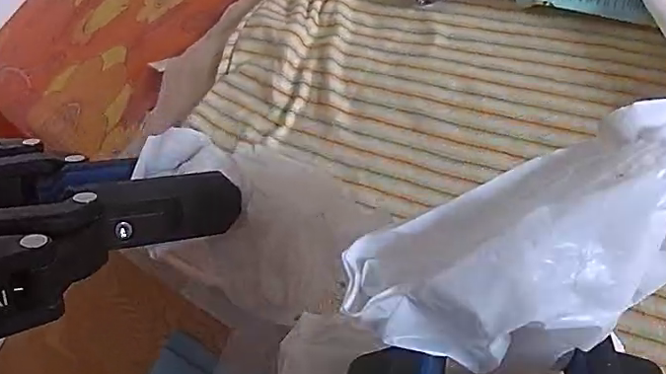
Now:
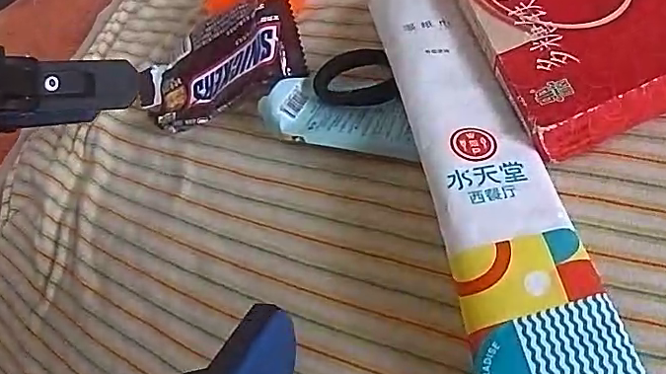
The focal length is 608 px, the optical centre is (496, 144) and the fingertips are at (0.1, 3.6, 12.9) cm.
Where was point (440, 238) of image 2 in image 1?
out of view
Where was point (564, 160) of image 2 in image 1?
out of view
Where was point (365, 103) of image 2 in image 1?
out of view
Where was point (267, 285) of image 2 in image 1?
[530, 94]
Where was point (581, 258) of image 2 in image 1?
out of view
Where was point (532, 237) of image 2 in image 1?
out of view
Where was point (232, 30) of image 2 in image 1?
out of view
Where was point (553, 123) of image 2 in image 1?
out of view
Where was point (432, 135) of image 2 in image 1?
out of view
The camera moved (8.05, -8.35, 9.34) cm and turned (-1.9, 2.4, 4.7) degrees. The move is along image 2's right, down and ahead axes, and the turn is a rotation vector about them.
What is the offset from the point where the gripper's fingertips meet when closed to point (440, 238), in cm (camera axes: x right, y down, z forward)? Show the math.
Same point in image 1: out of view, so can't triangulate
Depth by eye ≈ 19.4 cm
Right of the camera = (x − centre x) × depth ÷ focal length = (440 − 496) × 19.4 ÷ 608 = -1.8 cm
Down from the camera = (y − centre y) × depth ÷ focal length = (238 − 144) × 19.4 ÷ 608 = 3.0 cm
From the fingertips = (right, down, depth) − fingertips = (-1.8, 3.0, 19.4) − (0.1, 3.6, 12.9) = (-1.9, -0.6, 6.5) cm
Between the fingers? no
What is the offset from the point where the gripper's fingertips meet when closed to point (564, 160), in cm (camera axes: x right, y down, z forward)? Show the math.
Same point in image 1: out of view, so can't triangulate
Depth by eye ≈ 20.1 cm
Right of the camera = (x − centre x) × depth ÷ focal length = (564 − 496) × 20.1 ÷ 608 = 2.2 cm
Down from the camera = (y − centre y) × depth ÷ focal length = (160 − 144) × 20.1 ÷ 608 = 0.5 cm
From the fingertips = (right, down, depth) − fingertips = (2.2, 0.5, 20.1) − (0.1, 3.6, 12.9) = (2.1, -3.1, 7.2) cm
Between the fingers? no
